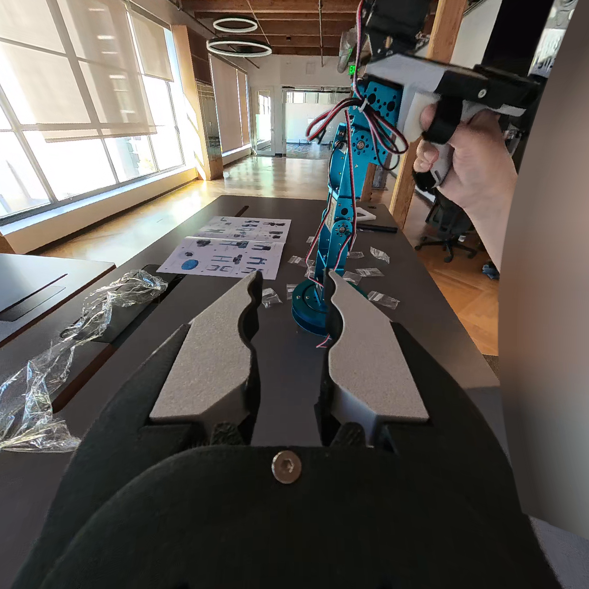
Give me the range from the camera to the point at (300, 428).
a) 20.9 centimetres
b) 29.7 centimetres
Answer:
b
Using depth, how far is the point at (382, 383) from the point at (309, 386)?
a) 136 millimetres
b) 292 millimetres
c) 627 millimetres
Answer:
b
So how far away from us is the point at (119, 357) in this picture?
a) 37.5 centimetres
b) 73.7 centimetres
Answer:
a
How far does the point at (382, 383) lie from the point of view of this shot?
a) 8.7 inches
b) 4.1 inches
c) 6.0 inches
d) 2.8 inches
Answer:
d
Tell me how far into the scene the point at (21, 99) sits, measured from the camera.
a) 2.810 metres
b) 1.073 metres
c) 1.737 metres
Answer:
a
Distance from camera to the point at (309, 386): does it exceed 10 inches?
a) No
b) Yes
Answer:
b
